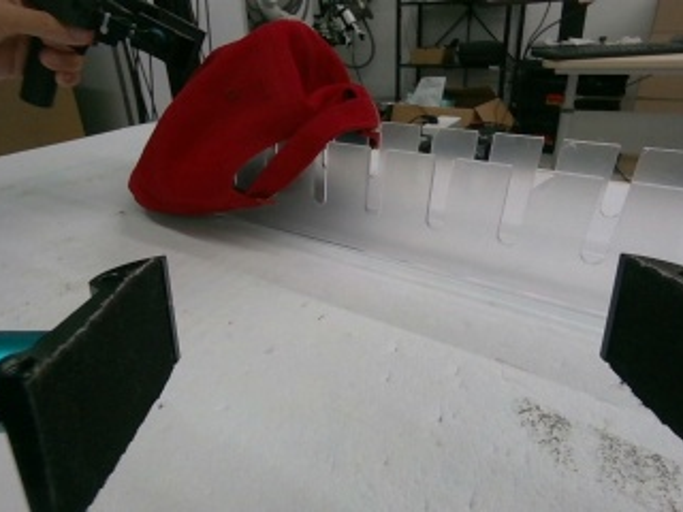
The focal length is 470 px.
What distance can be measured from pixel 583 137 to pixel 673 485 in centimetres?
183.0

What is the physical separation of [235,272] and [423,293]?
0.109 m

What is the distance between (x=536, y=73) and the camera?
248.0cm

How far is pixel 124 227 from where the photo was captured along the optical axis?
34.0 centimetres

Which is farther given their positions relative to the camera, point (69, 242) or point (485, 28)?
point (485, 28)

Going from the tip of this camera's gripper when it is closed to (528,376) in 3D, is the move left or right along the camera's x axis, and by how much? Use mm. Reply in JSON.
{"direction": "right", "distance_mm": 67}

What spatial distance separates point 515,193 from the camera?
218mm

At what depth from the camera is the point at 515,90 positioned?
2567 millimetres

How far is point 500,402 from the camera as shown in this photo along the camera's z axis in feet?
0.577

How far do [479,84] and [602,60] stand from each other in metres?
1.875

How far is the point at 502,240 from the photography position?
0.230m

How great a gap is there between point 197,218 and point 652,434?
0.300m

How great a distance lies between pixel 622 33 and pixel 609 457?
8.922ft

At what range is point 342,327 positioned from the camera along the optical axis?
221 millimetres

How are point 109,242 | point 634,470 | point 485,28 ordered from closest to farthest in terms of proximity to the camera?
point 634,470, point 109,242, point 485,28

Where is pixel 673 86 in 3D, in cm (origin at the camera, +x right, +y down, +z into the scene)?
(146.0, -74.7, 203.2)

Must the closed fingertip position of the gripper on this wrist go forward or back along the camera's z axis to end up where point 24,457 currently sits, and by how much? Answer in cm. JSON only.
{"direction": "back", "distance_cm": 5.7}

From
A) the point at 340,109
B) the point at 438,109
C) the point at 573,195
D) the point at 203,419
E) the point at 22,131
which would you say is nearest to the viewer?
the point at 203,419

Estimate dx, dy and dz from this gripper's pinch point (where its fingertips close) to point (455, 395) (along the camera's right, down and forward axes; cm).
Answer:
(3.6, 4.8, 6.7)

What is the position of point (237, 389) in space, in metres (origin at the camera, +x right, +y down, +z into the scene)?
(-0.042, 0.054, 0.187)

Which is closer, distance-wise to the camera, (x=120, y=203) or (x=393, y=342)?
(x=393, y=342)

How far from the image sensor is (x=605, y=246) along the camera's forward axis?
0.669 ft

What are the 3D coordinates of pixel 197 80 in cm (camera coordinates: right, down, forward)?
(-8.9, -10.9, 28.5)

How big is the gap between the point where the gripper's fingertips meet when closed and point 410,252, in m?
0.157

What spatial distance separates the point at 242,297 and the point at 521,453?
0.152 m

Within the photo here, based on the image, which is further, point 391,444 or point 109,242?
point 109,242

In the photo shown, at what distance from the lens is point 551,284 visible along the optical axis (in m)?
0.225
